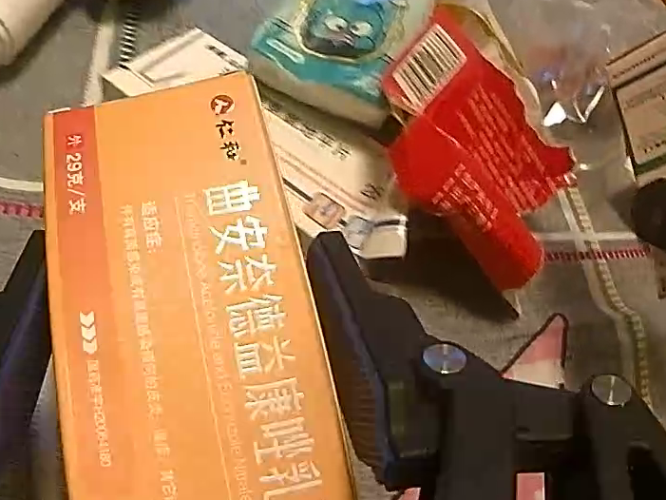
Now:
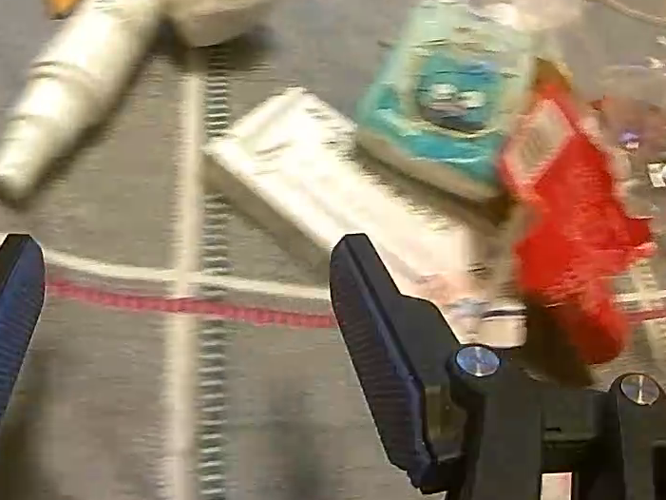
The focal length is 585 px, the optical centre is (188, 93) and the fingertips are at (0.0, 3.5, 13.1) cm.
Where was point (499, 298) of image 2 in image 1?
[389, 216]
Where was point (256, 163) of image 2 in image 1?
[151, 89]
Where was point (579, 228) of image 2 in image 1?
[486, 157]
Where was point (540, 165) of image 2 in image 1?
[433, 88]
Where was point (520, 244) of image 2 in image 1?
[411, 163]
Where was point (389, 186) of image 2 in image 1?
[281, 112]
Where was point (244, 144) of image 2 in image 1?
[141, 74]
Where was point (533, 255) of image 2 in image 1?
[426, 173]
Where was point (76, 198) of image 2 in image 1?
out of view
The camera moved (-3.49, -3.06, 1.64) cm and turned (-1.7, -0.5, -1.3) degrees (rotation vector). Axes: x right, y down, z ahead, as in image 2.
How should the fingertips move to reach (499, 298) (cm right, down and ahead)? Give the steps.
In image 1: (389, 216)
Lens distortion: too large to triangulate
Depth ≈ 15.7 cm
Right of the camera ≈ 9.8 cm
Down from the camera ≈ 6.5 cm
From the fingertips = (right, down, depth) − fingertips = (9.8, 6.5, 15.7) − (0.0, 3.5, 13.1) = (9.8, 3.0, 2.6) cm
Between the fingers? no
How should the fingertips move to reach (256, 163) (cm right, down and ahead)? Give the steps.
In image 1: (151, 89)
Lens distortion: small
Without the rotation = (151, 89) rotated by (1.7, 0.5, 1.3) degrees = (156, 71)
Disparity in x = 156 − 256 = -100 px
Pixels from centre = 156 − 188 = -32 px
Depth = (focal length × move right − pixels from centre × move ahead) ÷ disparity = (585 × (-3.49) − (-32) × 1.64) ÷ (-100) = (-2041.65 − (-52.48)) ÷ (-100) = -1989.17 ÷ (-100) = 19.9 cm
Right of the camera = (x − centre x) × depth ÷ focal length = (256 − 188) × 19.9 ÷ 585 = 2.3 cm
Down from the camera = (y − centre y) × depth ÷ focal length = (163 − 93) × 19.9 ÷ 585 = 2.4 cm
From the fingertips = (right, down, depth) − fingertips = (2.3, 2.4, 19.9) − (0.0, 3.5, 13.1) = (2.3, -1.1, 6.8) cm
Between the fingers? no
